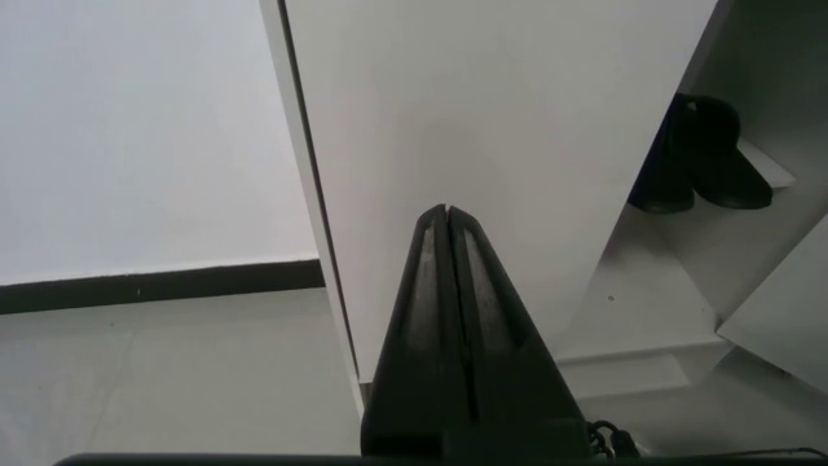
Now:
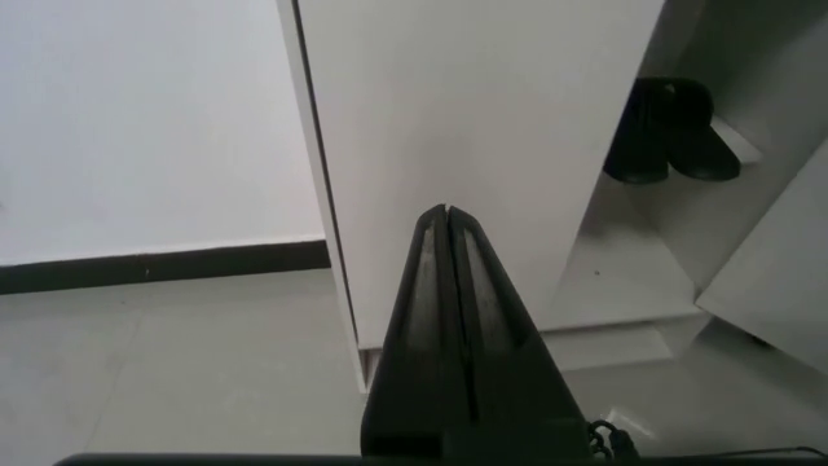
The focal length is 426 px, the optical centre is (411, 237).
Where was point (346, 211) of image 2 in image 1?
[343, 251]
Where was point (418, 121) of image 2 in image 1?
[425, 157]
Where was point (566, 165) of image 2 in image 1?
[587, 200]
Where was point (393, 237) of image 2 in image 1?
[396, 276]
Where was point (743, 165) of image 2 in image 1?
[774, 190]
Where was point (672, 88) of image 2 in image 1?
[694, 107]
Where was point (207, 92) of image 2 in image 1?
[197, 109]
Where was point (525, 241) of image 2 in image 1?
[540, 277]
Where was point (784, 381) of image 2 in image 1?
[809, 412]
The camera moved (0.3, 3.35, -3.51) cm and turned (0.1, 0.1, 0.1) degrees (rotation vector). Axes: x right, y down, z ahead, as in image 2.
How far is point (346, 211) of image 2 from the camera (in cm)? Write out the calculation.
In image 1: (343, 251)
Lens distortion: small
Without the rotation = (343, 251) rotated by (-0.1, -0.1, -0.1) degrees = (342, 252)
Disparity in y = 252 − 211 = 41 px
Pixels from centre = 252 − 237 = 15 px
Depth = (focal length × move down − pixels from centre × move ahead) ÷ disparity = (426 × 3.35 − 15 × (-3.51)) ÷ 41 = (1427.1 − (-52.65)) ÷ 41 = 1479.75 ÷ 41 = 36.1 cm
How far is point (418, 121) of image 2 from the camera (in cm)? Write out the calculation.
In image 1: (425, 157)
Lens distortion: small
Without the rotation = (425, 157) rotated by (-0.1, -0.1, -0.1) degrees = (424, 158)
Disparity in y = 158 − 121 = 37 px
Pixels from centre = 158 − 237 = -79 px
Depth = (focal length × move down − pixels from centre × move ahead) ÷ disparity = (426 × 3.35 − (-79) × (-3.51)) ÷ 37 = (1427.1 − 277.29) ÷ 37 = 1149.81 ÷ 37 = 31.1 cm
